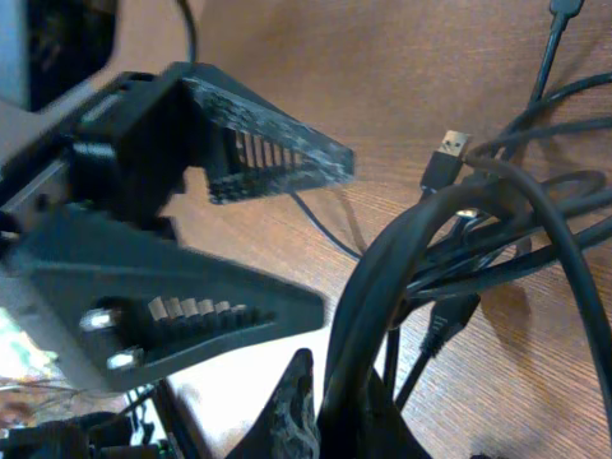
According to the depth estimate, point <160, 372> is 5.5 inches from the camera.
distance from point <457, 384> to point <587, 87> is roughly 7.2 inches
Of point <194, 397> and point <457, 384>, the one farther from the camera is point <194, 397>.
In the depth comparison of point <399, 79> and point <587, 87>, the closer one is point <587, 87>.
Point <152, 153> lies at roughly 6.4 inches from the camera.
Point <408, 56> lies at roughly 13.3 inches from the camera.
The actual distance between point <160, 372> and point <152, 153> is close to 3.2 inches.
